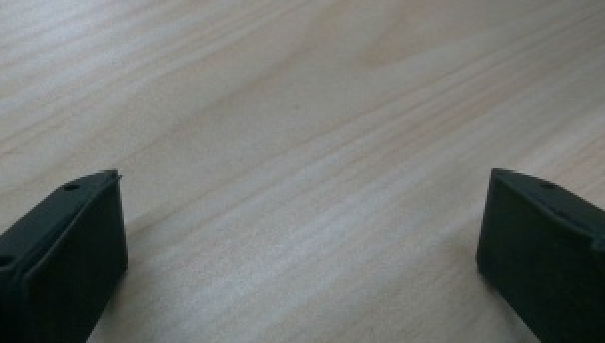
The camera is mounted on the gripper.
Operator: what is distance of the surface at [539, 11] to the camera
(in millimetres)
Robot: ~149 mm
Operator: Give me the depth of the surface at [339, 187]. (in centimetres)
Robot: ~11.3 cm
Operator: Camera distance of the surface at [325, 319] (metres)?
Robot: ~0.098 m
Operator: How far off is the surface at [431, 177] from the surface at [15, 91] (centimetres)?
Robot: ~12.0 cm
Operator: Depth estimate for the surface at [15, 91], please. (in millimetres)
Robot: ~119 mm
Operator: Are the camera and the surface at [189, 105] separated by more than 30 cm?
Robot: No
